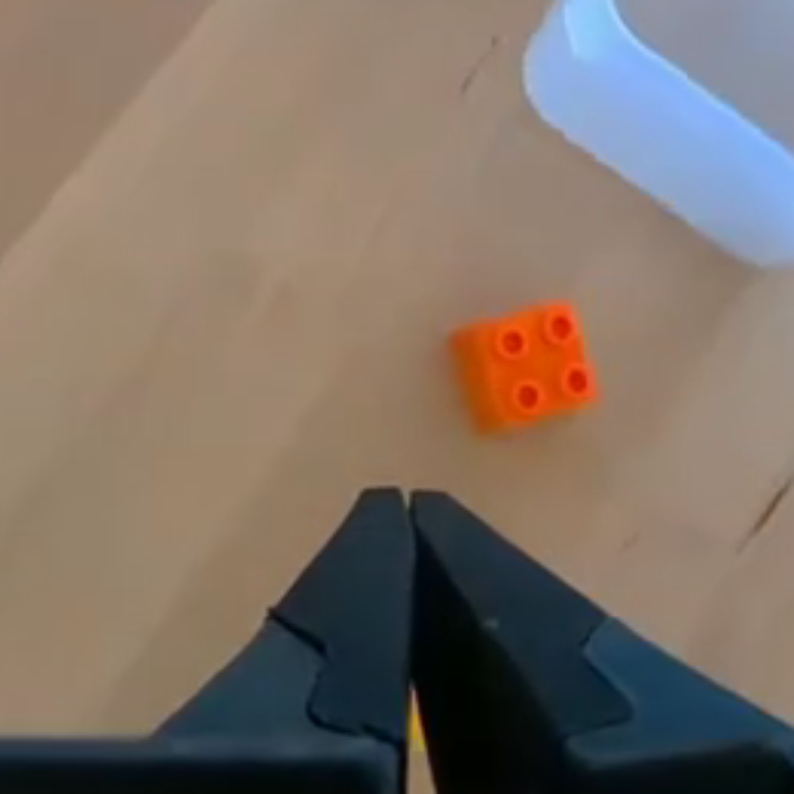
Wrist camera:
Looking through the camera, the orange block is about 28 cm away.
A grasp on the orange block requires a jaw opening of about 4 cm.
